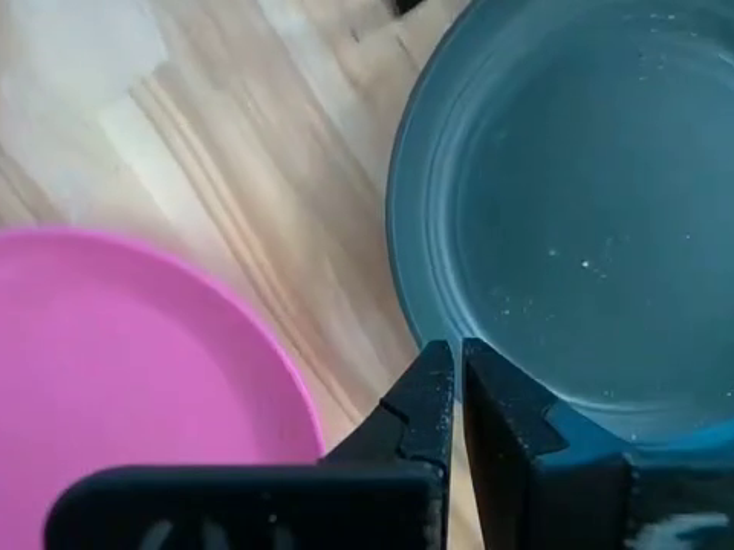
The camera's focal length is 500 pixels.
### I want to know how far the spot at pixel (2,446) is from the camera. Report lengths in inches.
8.7

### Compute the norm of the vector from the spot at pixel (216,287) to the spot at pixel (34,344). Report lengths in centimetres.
8.8

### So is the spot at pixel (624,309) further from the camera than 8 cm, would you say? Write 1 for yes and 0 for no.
1

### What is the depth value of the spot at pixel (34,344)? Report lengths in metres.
0.214

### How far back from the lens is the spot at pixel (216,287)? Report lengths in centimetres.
18.8

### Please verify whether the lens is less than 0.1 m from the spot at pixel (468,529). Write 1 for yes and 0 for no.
0

